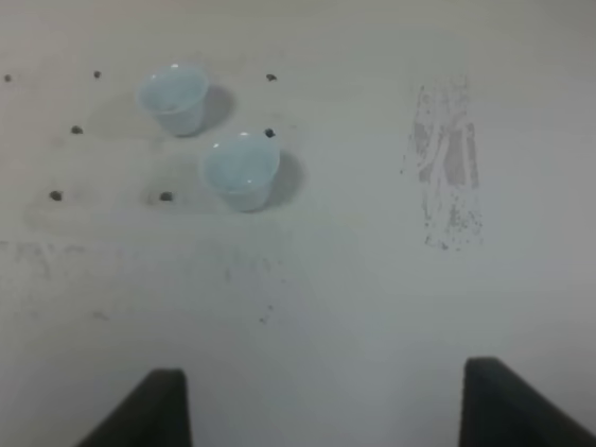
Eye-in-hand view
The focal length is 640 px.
1. Distance of pixel 257,285 from camera < 600 millimeters? (yes/no)
yes
2. Could you estimate how far pixel 211,35 is from the camera?
614 millimeters
3. Would you say pixel 68,253 or pixel 233,51 is farther from the camera?
pixel 233,51
4. Distance of pixel 211,35 relative to pixel 233,51?
34 millimeters
5. Give me the depth of pixel 223,224.
473 millimeters
6. Quick one: depth of pixel 74,62?
602 millimeters
7. Pixel 327,117 — depth?
535 millimeters
